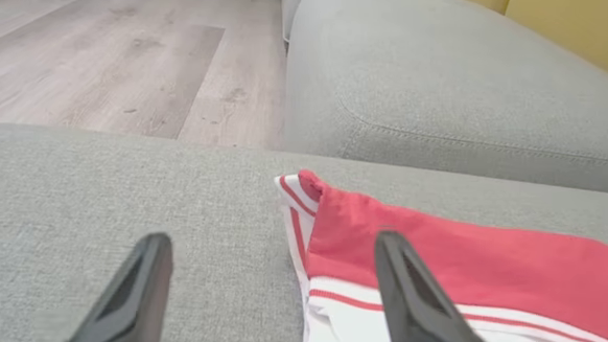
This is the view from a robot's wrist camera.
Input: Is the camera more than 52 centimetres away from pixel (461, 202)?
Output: no
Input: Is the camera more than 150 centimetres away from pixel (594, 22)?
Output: no
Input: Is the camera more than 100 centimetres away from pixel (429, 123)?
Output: no
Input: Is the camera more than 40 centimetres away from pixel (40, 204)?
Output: no
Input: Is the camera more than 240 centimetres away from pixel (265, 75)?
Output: no
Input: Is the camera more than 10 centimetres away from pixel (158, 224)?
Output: yes
